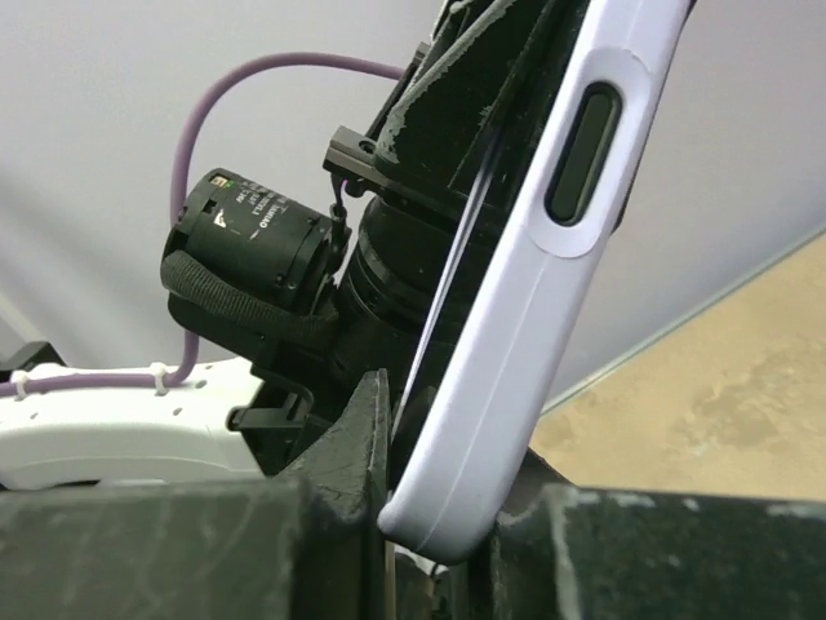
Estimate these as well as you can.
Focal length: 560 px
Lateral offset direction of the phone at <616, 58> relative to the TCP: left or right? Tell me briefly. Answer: From what I can see, right.
